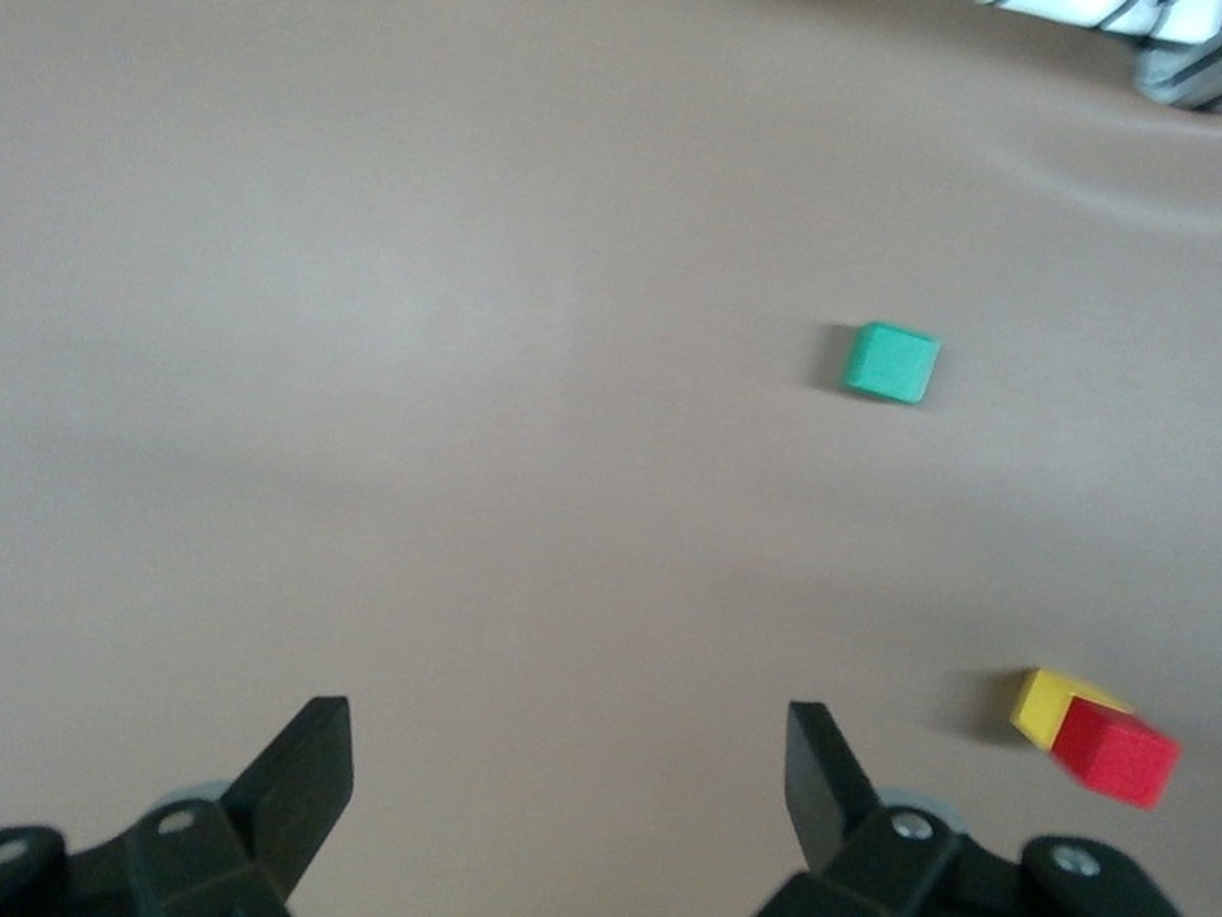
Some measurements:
| width across the green cube at pixel (892,358) (cm) | 6 |
| the yellow block at pixel (1045,696) camera depth (cm) | 58 |
